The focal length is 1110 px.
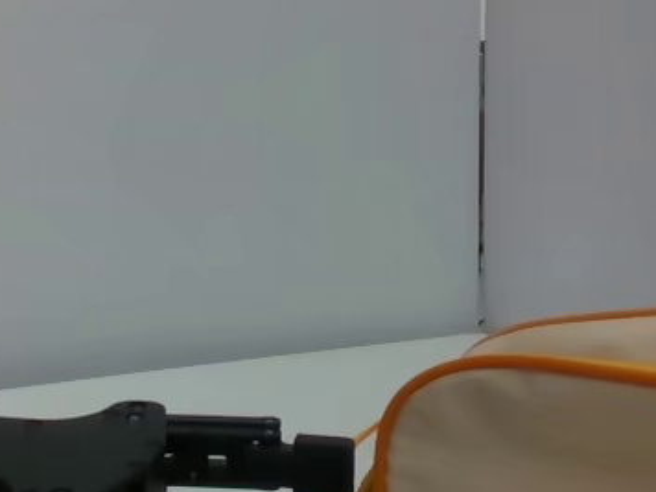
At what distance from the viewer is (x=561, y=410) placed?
0.337 m

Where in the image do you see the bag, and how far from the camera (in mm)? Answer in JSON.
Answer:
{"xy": [592, 489], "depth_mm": 339}

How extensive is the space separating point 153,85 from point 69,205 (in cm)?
10.9

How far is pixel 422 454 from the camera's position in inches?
14.06

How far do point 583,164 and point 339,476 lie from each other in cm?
48.3

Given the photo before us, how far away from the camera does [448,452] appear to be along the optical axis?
35.4cm

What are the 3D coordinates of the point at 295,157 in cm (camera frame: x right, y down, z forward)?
(-2.5, -7.0, 88.1)

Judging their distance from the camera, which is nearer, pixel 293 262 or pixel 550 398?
pixel 550 398

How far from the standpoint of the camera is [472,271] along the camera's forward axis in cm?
95.9

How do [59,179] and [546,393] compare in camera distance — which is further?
[59,179]

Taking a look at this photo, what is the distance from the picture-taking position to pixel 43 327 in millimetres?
817

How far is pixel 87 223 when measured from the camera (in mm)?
820

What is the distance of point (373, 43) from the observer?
89.1 cm

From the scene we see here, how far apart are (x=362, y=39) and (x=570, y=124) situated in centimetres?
17.3

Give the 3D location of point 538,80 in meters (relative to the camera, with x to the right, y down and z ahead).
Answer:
(0.159, -0.126, 0.868)

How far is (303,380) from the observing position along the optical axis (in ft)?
2.644

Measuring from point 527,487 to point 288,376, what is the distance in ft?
1.580

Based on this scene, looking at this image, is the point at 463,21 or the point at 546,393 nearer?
the point at 546,393
